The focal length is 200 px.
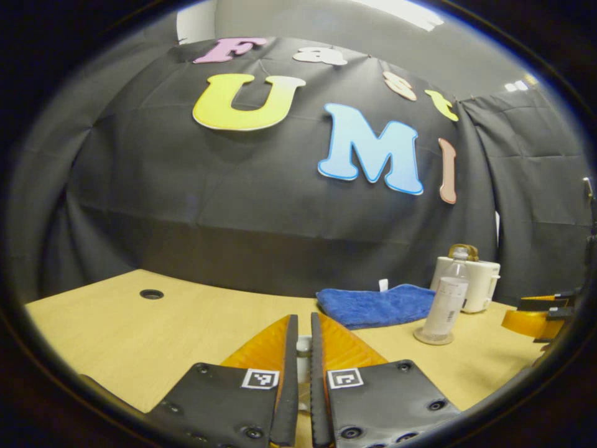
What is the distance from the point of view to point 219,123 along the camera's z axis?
1.618ft

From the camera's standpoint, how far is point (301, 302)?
0.492m

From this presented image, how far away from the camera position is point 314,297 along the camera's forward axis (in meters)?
0.533

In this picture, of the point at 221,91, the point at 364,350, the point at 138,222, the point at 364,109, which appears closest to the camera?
the point at 364,350

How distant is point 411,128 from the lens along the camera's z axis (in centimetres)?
59.9

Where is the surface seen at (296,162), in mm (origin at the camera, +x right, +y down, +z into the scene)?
(-7, -199, 536)

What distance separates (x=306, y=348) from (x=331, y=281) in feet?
1.551

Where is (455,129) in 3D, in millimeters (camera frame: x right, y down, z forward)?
(768, -536, 638)

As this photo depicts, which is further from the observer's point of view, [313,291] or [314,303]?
[313,291]

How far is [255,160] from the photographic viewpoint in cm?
51.8

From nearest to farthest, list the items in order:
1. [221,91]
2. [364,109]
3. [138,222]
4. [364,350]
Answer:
[364,350], [138,222], [221,91], [364,109]

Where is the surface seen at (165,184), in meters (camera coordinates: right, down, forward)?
(-0.377, -0.129, 0.463)

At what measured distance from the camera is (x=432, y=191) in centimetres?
58.8

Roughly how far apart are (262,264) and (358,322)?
293mm

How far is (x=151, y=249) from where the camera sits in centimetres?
46.0

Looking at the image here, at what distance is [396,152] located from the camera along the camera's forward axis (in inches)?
22.75

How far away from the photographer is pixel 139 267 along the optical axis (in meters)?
0.453

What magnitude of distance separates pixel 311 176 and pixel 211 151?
0.300 meters

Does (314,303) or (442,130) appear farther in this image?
(442,130)

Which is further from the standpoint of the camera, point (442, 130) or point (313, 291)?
point (442, 130)

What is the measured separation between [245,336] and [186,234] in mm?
346

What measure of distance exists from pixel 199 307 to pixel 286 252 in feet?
0.892

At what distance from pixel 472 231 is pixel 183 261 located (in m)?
1.076
